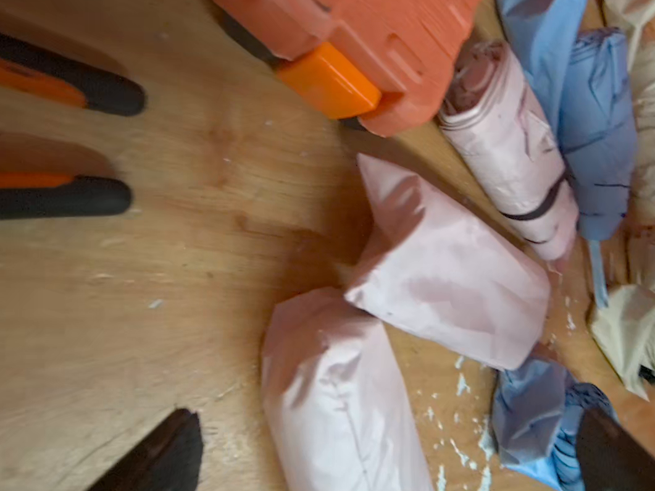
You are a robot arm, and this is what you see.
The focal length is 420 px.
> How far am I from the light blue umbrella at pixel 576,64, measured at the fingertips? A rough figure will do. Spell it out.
twenty-nine centimetres
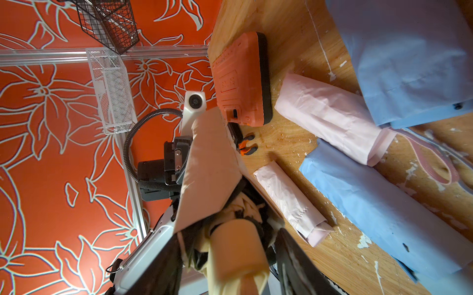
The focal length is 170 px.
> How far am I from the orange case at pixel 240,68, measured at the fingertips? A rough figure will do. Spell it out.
thirty-six centimetres
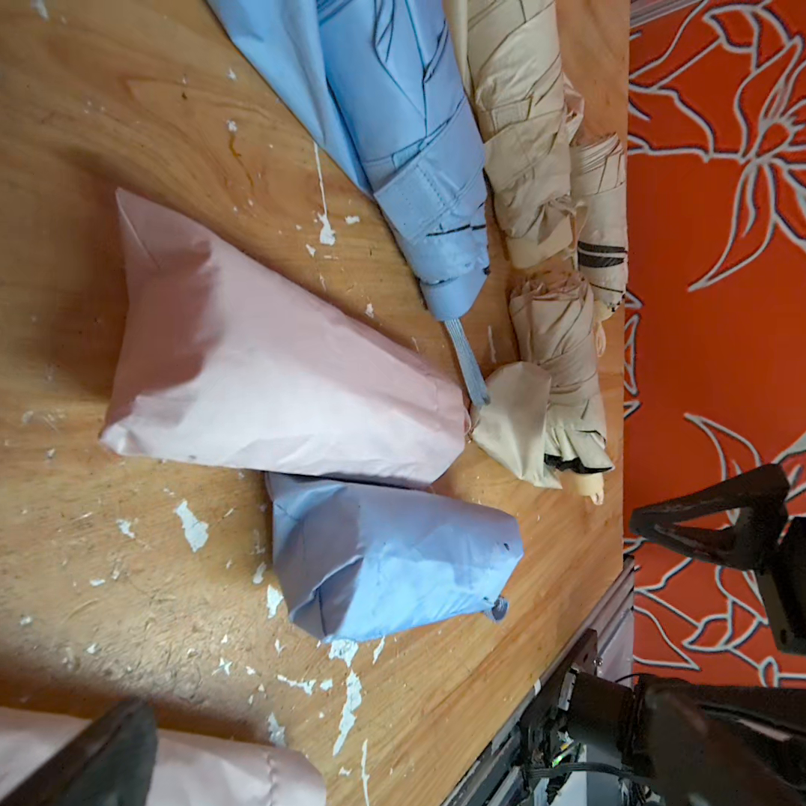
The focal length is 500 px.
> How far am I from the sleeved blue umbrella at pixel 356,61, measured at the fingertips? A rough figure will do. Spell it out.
twenty-three centimetres
